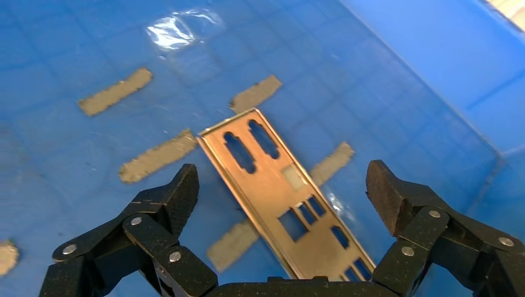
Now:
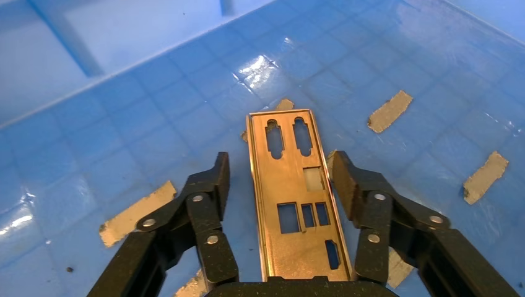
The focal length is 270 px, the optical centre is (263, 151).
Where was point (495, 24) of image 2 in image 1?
[370, 25]
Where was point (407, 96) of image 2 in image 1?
[276, 81]
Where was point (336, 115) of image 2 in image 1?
[198, 93]
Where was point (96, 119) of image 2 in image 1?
out of view
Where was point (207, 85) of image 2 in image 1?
[47, 41]
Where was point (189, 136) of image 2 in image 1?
[5, 99]
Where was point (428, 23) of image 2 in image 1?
[313, 13]
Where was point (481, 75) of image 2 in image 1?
[350, 70]
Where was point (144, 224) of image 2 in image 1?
on the gripper
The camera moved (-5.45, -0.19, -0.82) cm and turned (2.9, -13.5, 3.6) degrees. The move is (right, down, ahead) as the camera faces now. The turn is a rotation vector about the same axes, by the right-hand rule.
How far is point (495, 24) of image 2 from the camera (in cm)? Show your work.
In image 1: (370, 25)
Lens distortion: small
Corrected for the turn = (370, 25) rotated by (-2.9, 13.5, -3.6) degrees = (440, 17)
Disparity in x = 440 - 495 = -55 px
Pixels from centre = 440 - 263 = 177 px
Depth = (focal length * move right - pixels from centre * move ahead) / disparity = (270 * (-5.45) - 177 * (-0.82)) / (-55) = (-1471.5 - (-145.14)) / (-55) = -1326.36 / (-55) = 24.1 cm
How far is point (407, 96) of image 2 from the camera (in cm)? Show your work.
In image 1: (276, 81)
Lens distortion: small
Corrected for the turn = (276, 81) rotated by (-2.9, 13.5, -3.6) degrees = (337, 90)
Disparity in x = 337 - 407 = -70 px
Pixels from centre = 337 - 263 = 74 px
Depth = (focal length * move right - pixels from centre * move ahead) / disparity = (270 * (-5.45) - 74 * (-0.82)) / (-70) = (-1471.5 - (-60.68)) / (-70) = -1410.82 / (-70) = 20.2 cm
